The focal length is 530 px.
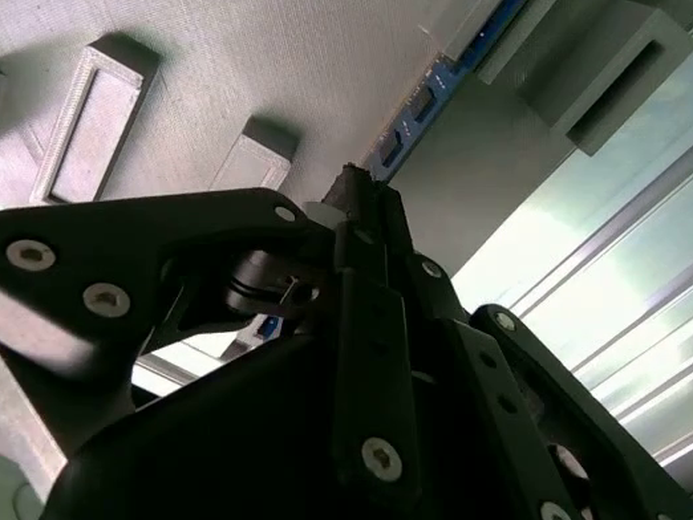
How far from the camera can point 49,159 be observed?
0.153 meters

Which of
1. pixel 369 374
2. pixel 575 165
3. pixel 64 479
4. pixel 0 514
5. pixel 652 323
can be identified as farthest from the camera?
pixel 0 514

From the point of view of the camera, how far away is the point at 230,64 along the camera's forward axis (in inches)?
5.85

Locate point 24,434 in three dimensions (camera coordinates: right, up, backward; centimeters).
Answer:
(-4.3, -2.3, -6.8)

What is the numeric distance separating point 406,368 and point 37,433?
0.173 feet

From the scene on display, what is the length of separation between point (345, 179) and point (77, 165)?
0.083 m

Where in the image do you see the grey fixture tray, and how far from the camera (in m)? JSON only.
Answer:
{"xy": [234, 19], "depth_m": 0.142}

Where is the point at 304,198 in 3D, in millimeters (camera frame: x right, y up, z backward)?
(-14, 21, -174)

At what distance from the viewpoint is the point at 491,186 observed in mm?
173

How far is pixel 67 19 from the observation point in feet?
0.461

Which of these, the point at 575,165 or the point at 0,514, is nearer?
the point at 575,165

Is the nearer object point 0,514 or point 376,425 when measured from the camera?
point 376,425

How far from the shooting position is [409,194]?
0.571 feet

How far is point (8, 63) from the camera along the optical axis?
5.79 inches

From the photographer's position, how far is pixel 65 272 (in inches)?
2.94

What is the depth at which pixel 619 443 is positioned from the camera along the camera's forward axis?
9.7 cm

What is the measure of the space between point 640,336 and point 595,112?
0.384 ft

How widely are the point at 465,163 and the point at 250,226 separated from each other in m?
0.089
